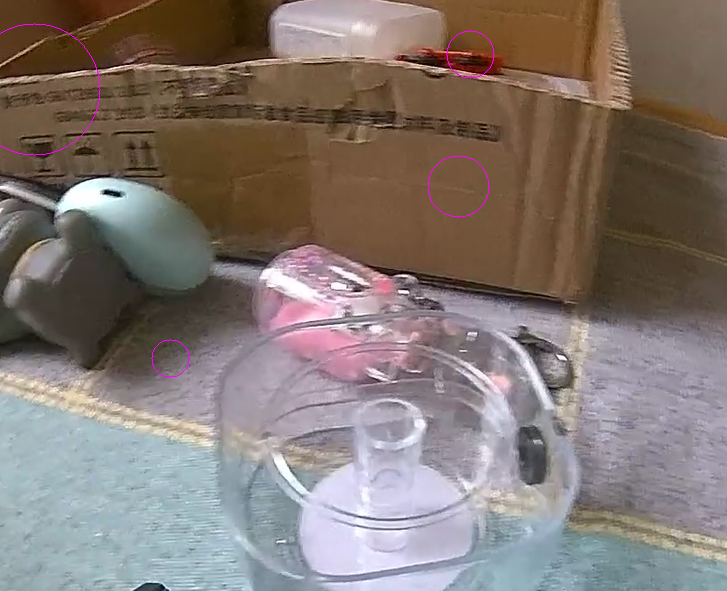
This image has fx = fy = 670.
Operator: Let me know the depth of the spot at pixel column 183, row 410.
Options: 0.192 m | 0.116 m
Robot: 0.192 m
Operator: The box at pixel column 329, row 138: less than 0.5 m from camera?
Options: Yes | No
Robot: Yes
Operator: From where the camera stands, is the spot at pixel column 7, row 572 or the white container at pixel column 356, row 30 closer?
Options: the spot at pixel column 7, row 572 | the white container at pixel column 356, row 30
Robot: the spot at pixel column 7, row 572
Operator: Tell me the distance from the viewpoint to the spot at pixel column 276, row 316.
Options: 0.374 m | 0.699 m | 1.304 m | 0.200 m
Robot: 0.200 m
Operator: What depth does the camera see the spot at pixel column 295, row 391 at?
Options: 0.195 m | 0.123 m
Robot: 0.195 m
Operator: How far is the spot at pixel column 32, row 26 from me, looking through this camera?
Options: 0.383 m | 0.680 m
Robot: 0.680 m
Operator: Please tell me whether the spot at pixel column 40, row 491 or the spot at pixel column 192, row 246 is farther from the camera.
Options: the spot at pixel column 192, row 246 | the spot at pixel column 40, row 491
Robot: the spot at pixel column 192, row 246
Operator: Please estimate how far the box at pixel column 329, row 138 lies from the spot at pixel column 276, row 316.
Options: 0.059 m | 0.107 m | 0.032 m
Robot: 0.059 m
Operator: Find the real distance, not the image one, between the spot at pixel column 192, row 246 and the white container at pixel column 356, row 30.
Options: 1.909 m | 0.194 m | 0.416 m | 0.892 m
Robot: 0.194 m
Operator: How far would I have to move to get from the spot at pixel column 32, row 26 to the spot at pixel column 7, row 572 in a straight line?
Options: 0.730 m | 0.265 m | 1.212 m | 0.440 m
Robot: 0.730 m
